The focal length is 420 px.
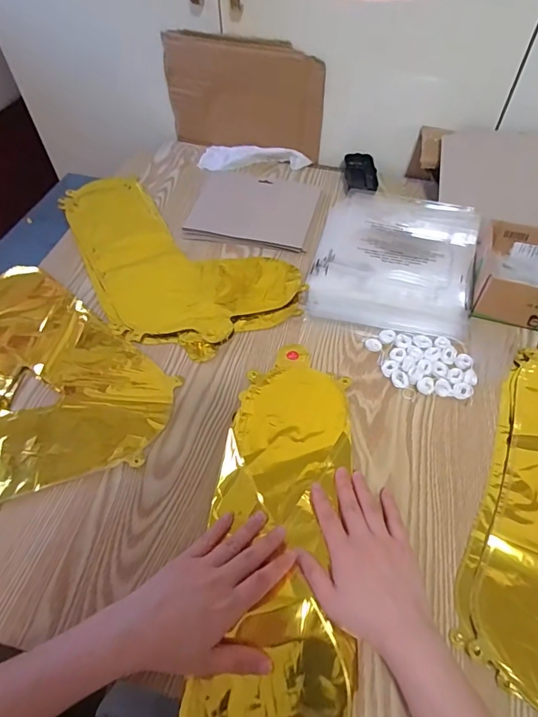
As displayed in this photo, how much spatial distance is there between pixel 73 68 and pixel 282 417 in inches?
41.27

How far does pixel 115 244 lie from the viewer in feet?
2.15

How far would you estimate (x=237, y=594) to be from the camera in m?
0.35

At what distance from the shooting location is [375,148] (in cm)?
76.9

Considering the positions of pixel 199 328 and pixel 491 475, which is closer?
pixel 491 475

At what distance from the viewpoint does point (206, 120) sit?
808 millimetres

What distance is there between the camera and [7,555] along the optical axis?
0.40 meters

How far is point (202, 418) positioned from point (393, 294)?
12.24 inches

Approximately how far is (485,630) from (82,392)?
18.33 inches

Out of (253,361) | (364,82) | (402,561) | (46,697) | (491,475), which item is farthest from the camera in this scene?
(364,82)

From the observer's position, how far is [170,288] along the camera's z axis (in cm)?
59.8

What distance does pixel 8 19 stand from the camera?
2.842ft

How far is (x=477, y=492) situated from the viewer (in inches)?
16.77

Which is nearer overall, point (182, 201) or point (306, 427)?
point (306, 427)

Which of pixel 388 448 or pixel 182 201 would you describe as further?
pixel 182 201

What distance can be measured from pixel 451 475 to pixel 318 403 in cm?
15.9

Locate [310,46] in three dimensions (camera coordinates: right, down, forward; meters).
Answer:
(0.068, -0.493, 0.670)

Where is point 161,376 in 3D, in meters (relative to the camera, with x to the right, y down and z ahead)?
(-0.129, 0.022, 0.513)

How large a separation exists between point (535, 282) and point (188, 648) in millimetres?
609

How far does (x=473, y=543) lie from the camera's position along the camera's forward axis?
0.40 m

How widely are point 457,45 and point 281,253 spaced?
419mm

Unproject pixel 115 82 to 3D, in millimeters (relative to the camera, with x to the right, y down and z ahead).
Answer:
(-401, -725, 1127)

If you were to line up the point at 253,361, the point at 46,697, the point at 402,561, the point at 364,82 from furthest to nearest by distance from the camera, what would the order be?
the point at 364,82 > the point at 253,361 > the point at 402,561 > the point at 46,697
